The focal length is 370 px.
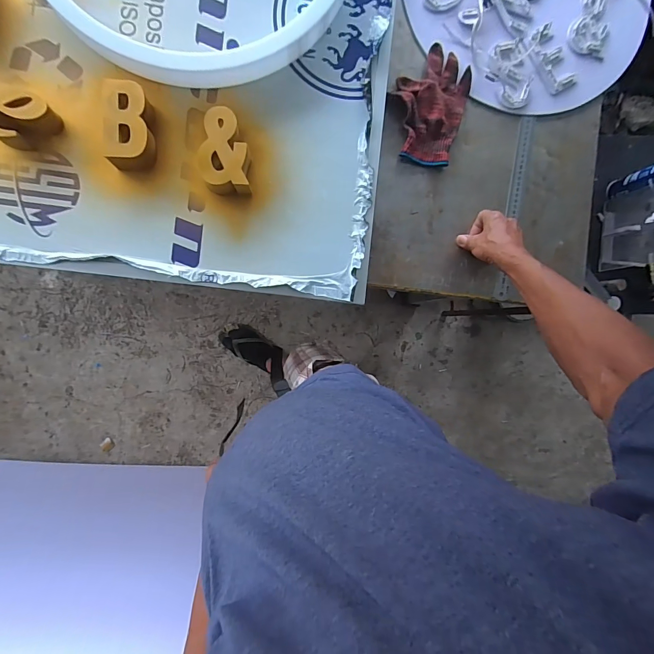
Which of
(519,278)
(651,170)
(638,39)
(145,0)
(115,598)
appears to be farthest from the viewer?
(115,598)

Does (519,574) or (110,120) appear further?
(110,120)

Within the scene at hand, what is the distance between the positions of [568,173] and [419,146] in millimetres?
277

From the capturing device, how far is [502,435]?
1.43 m

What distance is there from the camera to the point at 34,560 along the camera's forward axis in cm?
117.2

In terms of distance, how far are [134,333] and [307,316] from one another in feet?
2.04

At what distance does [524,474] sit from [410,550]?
1.54 metres

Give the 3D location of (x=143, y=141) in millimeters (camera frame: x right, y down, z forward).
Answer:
(-266, -270, 534)

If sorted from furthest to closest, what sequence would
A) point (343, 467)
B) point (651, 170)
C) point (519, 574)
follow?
point (651, 170), point (343, 467), point (519, 574)

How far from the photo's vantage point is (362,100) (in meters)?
0.58

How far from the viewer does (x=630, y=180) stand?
783 millimetres

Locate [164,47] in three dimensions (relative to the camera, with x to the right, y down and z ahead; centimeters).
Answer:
(-25.0, -42.9, 56.4)

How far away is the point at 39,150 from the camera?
54.2 cm

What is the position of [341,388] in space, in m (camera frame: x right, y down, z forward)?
(0.019, 0.080, 0.478)

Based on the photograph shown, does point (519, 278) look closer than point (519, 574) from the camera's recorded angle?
No

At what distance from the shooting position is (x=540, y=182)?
25.49 inches

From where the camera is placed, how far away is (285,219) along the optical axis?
1.943ft

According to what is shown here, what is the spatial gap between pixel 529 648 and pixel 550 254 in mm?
655

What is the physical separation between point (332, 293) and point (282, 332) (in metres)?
0.80

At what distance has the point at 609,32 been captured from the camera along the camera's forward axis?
0.64 m

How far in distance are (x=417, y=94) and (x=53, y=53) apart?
0.57 m

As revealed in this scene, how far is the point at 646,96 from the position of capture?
133.1cm

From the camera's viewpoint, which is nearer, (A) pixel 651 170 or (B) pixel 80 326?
(A) pixel 651 170
